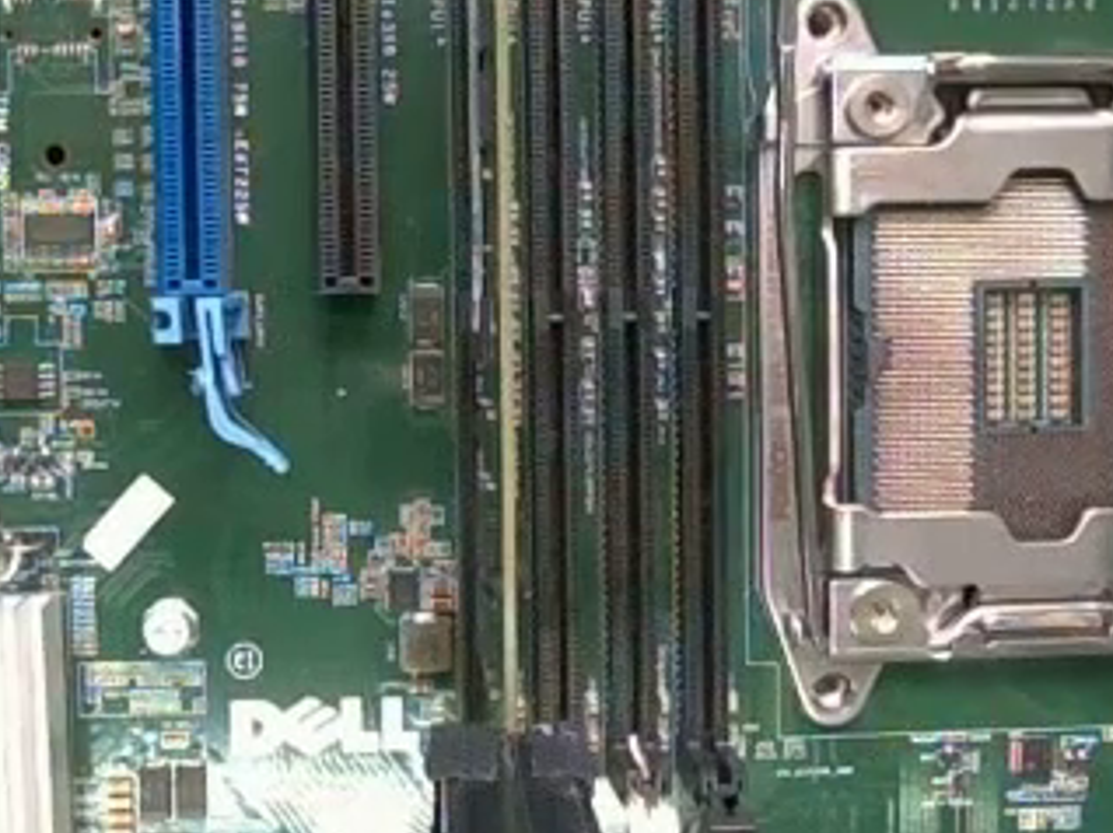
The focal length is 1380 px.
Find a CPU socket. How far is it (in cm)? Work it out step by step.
Position in the image: (1016, 250)
Opposite edges: (1015, 59), (1032, 657)
Size in the image = sqrt((1032 - 1015)^2 + (657 - 59)^2) = 598 px
Real size: about 8.4 cm
Depth = focal length * real size / size in the image = 1380 * 8.4 / 598 = 19.4 cm
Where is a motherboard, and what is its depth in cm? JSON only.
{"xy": [467, 92], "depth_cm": 19.1}
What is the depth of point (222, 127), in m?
0.188
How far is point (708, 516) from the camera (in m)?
0.193
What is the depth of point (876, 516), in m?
0.191
